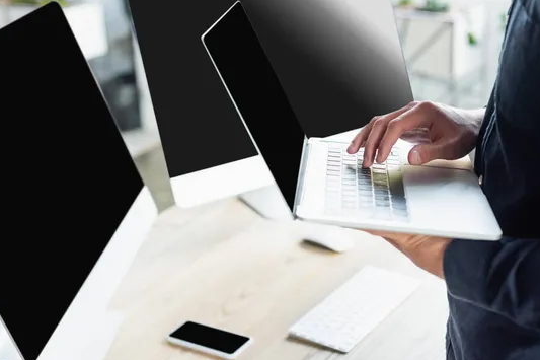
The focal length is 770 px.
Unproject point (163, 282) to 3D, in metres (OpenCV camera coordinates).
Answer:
(-0.18, 0.17, 1.31)

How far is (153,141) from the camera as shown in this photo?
342 centimetres

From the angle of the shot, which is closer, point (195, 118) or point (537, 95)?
point (537, 95)

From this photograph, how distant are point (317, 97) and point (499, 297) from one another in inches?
24.8

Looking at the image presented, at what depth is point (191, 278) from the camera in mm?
1323

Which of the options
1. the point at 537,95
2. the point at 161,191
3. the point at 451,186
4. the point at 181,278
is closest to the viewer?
the point at 537,95

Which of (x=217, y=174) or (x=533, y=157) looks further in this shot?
(x=217, y=174)

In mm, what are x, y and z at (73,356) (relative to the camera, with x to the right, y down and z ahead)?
(-237, 212, 927)

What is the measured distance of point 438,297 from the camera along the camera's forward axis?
1.24 m

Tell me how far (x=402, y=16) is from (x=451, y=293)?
2.92 meters

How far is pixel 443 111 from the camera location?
3.55 feet

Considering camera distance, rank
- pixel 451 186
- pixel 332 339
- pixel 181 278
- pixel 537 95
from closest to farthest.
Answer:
pixel 537 95, pixel 451 186, pixel 332 339, pixel 181 278

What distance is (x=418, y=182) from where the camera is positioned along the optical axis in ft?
3.21

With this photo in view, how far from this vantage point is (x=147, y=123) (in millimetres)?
3614

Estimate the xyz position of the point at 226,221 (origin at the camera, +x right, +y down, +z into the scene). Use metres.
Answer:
(-0.09, 0.08, 1.54)

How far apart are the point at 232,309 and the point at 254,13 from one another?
494 mm

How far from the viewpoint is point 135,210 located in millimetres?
1209

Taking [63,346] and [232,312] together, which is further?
[232,312]

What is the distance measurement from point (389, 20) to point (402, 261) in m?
0.44

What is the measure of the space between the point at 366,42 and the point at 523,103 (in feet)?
1.97

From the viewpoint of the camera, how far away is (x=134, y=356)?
110cm

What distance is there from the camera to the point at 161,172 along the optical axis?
10.9 feet

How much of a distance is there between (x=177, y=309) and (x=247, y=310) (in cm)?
11
